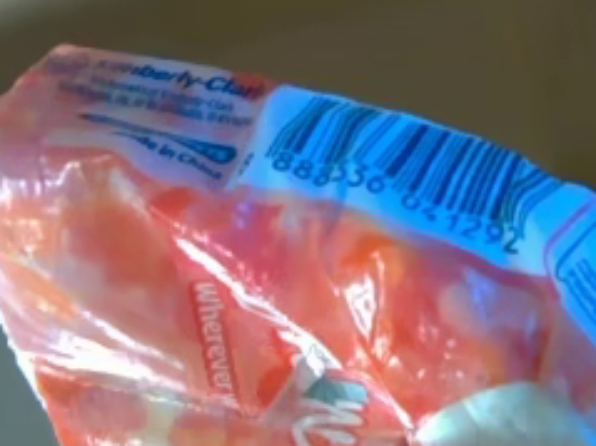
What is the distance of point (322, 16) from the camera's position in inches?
33.10

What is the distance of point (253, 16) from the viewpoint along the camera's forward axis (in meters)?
0.855

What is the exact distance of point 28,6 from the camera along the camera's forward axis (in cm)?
90.1

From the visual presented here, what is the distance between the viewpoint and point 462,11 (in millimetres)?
812

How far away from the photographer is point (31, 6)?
0.900 meters

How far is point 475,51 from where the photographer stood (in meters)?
0.821

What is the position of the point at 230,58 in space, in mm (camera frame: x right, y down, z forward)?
(-65, -172, 872)

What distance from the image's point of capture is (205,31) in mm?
869

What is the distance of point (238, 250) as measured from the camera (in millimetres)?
96

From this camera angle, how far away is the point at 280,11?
847mm
